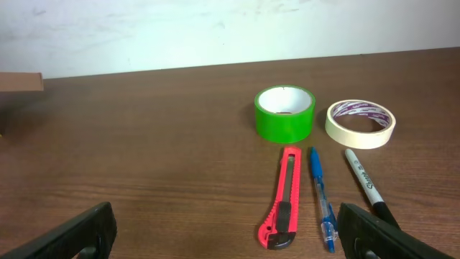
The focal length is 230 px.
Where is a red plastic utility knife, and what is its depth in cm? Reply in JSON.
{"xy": [278, 227], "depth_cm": 24.0}
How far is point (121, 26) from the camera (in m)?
0.577
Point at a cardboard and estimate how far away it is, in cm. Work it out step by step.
Position in the image: (15, 81)
Edges: (21, 73), (21, 91)
Size in pixels = 91 − 73 = 18 px
Real size ≈ 4.2 cm
Depth = focal length × real size ÷ size in pixels = 230 × 4.2 ÷ 18 = 53.7 cm
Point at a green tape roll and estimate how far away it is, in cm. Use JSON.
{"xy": [284, 101], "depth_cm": 39.7}
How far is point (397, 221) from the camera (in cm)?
23.9
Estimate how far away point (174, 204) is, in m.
0.288
